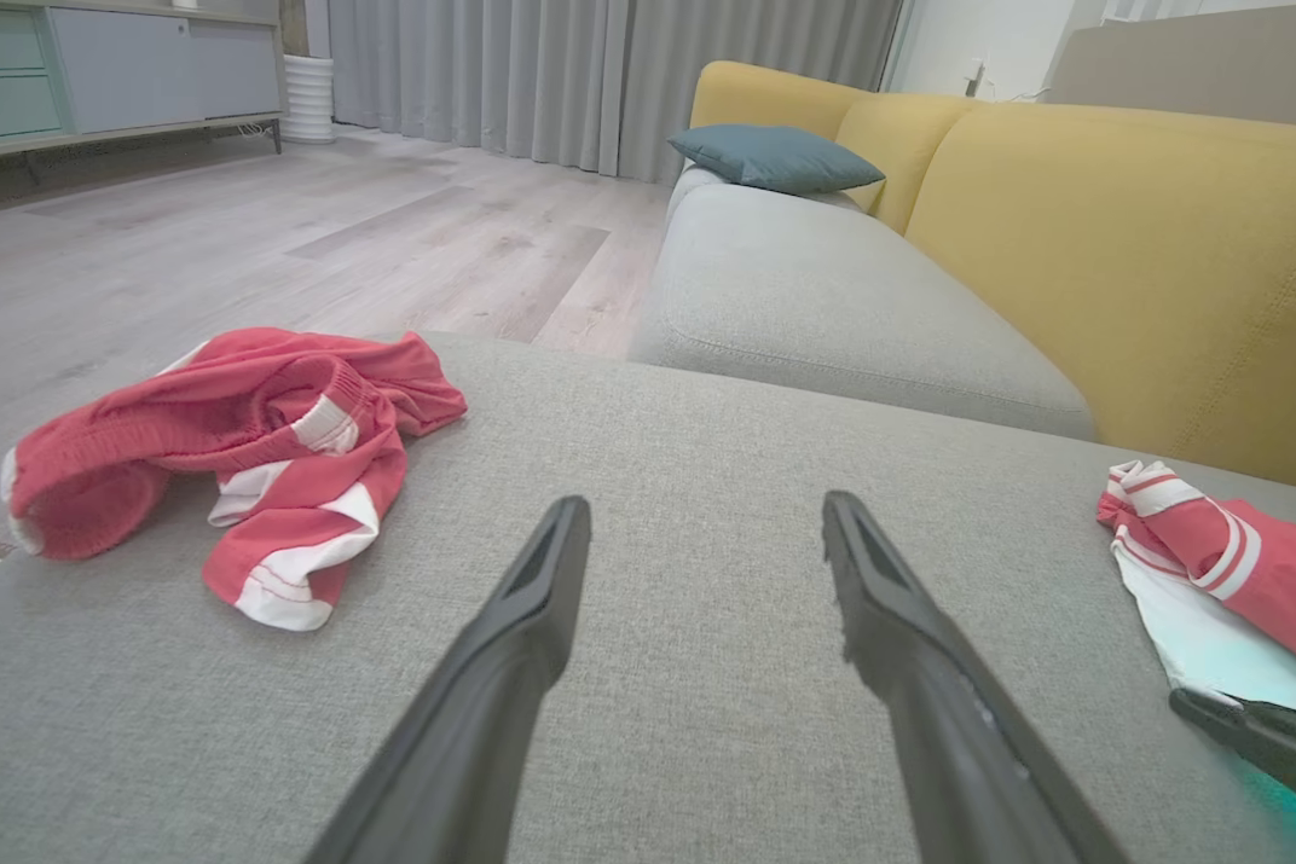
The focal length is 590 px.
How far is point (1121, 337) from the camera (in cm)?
72.9
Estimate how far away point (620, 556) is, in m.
0.269
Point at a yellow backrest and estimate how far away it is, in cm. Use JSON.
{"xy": [1226, 261], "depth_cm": 60.0}
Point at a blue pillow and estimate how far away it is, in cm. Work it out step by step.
Position in the image: (780, 158)
Edges: (682, 154), (872, 165)
Apparent size = sqrt((872 - 682)**2 + (165 - 154)**2) = 190 px
Physical size ~ 55.1 cm
Depth = focal length * physical size / apparent size = 590 * 55.1 / 190 = 171.1 cm
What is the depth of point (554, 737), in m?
0.199
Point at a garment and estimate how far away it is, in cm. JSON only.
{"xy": [285, 409], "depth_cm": 26.3}
